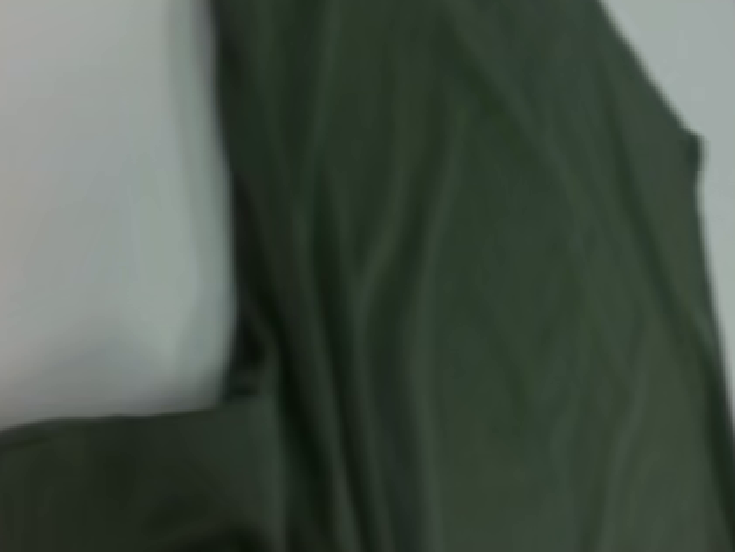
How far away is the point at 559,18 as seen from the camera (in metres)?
0.612

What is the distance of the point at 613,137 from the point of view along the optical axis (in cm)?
64.0

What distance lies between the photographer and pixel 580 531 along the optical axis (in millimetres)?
439

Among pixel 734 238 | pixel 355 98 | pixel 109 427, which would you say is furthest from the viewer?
pixel 734 238

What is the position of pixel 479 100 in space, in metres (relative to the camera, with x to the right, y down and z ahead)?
(0.050, -0.079, 0.481)

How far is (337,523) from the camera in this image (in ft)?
0.911

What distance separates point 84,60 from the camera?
270mm

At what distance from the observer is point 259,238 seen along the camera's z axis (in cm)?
30.2

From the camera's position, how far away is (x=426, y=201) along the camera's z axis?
40.9 cm

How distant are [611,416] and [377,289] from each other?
0.195 metres

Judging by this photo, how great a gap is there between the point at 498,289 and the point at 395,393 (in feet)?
0.379

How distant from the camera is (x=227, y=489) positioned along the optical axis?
0.803 feet

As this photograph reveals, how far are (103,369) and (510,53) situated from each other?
1.114 feet

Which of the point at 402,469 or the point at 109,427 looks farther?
the point at 402,469

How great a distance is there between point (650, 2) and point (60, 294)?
688 mm

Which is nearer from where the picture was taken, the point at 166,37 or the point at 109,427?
the point at 109,427

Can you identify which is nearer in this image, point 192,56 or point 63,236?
point 63,236

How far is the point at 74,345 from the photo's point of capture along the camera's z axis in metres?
0.241

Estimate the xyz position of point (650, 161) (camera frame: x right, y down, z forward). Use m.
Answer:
(0.181, -0.074, 0.691)

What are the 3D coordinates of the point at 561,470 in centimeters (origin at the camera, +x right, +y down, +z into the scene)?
(7.9, 8.0, 44.1)

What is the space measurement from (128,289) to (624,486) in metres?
0.305

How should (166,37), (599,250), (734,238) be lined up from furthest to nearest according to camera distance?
(734,238) > (599,250) > (166,37)

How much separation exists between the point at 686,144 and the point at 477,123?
352 mm
